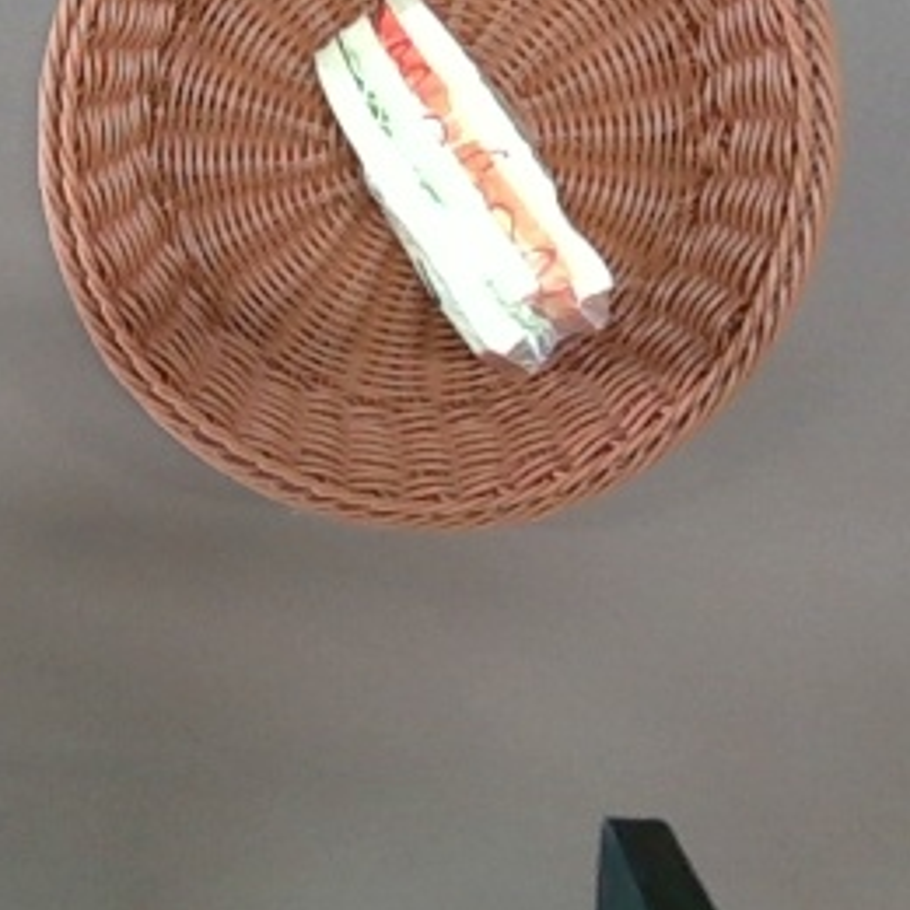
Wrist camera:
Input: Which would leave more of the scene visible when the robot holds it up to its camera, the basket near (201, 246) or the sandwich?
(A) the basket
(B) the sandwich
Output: (B) the sandwich
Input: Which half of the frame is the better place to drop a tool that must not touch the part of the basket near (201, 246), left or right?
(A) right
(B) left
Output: (A) right
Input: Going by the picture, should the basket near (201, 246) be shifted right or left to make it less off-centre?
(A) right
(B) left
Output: (A) right
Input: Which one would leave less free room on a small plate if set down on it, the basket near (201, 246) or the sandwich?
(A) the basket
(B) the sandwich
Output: (A) the basket
